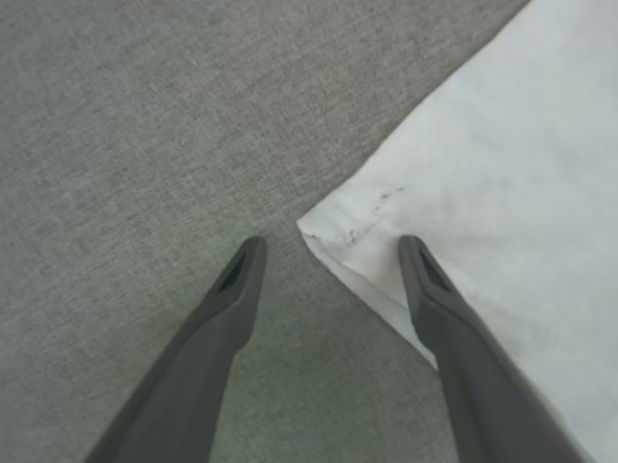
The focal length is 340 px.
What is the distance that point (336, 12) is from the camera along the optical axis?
0.309ft

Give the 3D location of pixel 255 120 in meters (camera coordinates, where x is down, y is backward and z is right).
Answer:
(-0.033, -0.099, -0.016)

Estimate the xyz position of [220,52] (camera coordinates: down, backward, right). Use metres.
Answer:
(-0.053, -0.099, -0.026)

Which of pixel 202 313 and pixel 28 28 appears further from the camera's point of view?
pixel 28 28

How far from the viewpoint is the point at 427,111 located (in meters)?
0.092

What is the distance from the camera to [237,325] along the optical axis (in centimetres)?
8.2

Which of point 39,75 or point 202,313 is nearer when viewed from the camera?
point 202,313

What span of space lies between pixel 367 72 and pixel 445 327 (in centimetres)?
7.1

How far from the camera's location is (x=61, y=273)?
0.110 metres

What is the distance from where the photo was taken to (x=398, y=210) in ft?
0.319

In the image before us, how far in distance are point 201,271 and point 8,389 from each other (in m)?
0.085

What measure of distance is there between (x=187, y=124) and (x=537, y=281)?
11.3 cm

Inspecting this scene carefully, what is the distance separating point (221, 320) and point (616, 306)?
0.369 ft

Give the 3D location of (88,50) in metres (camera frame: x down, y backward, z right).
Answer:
(-0.056, -0.103, -0.068)

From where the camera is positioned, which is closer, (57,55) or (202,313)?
(202,313)

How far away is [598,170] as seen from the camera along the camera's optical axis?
0.291 feet

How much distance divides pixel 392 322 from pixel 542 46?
88mm

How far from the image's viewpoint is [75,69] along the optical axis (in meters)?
0.104

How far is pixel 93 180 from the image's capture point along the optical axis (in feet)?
0.348

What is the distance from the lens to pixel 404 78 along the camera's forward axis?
0.308 ft

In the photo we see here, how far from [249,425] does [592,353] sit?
109 mm
